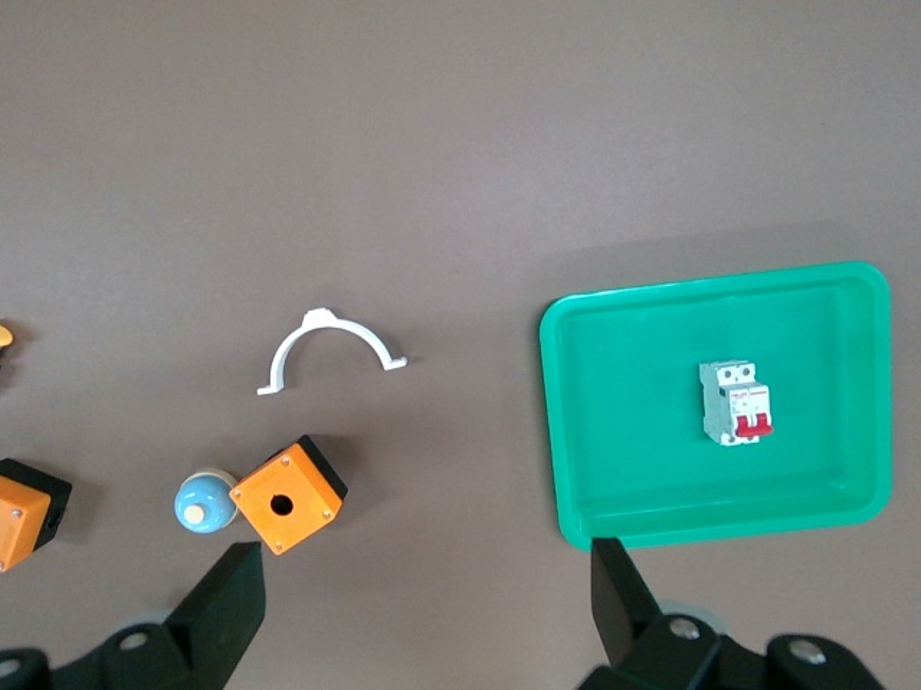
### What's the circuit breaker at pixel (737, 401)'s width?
6.2cm, roughly.

